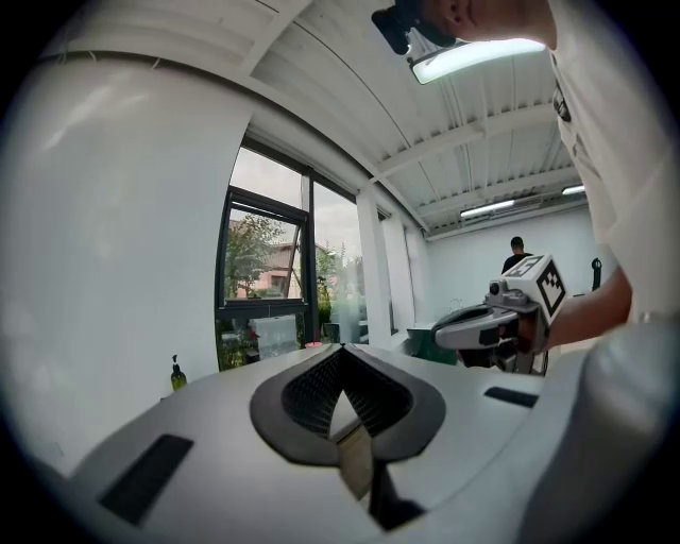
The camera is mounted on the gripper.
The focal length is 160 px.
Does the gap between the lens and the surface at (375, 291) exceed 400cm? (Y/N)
N
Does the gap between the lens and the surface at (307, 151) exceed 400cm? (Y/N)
N
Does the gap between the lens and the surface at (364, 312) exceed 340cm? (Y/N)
N
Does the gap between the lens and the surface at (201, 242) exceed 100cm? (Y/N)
N
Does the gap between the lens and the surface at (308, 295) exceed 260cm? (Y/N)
N
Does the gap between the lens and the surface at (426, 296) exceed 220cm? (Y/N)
Y
